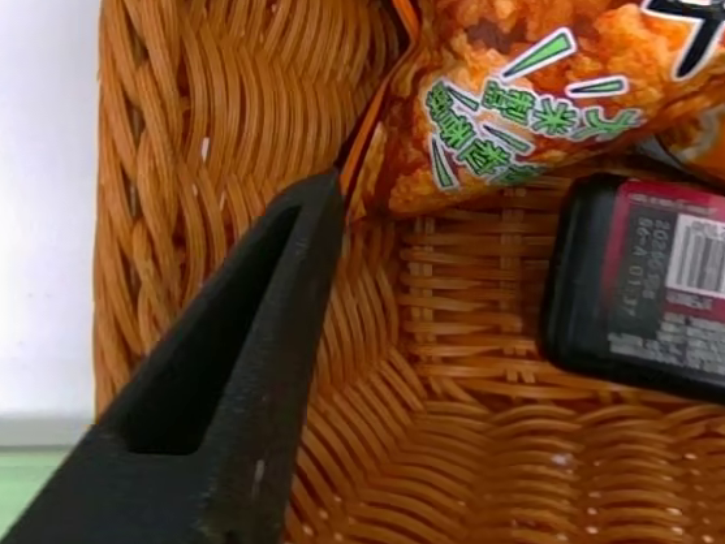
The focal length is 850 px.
Tell me how far it is between the orange woven wicker basket near (231, 46) and point (310, 526).
approx. 0.092 m
Tell me how far it is between point (397, 423) and point (163, 540).
approx. 0.134 m
Tell me how far it is between point (549, 436) and point (518, 270).
approx. 0.042 m
Tell me how far it is between point (621, 444) and point (262, 171).
approx. 0.100 m
